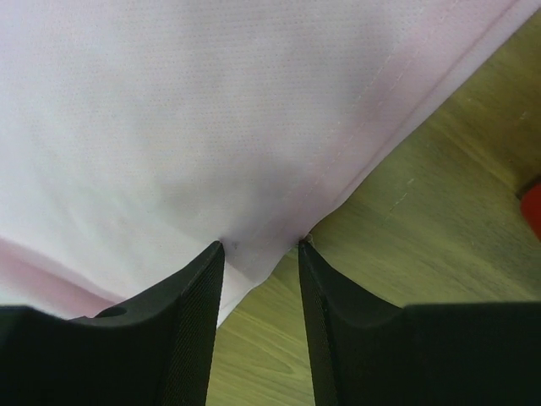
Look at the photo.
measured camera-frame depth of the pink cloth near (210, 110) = 117 mm
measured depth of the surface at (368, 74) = 105 mm
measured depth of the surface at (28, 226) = 163 mm
